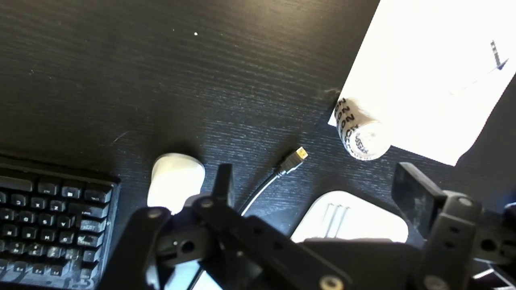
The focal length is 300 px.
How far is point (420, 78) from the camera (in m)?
0.392
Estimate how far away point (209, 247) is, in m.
0.117
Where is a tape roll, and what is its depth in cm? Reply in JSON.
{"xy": [364, 133], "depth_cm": 31.4}
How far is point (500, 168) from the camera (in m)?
0.470
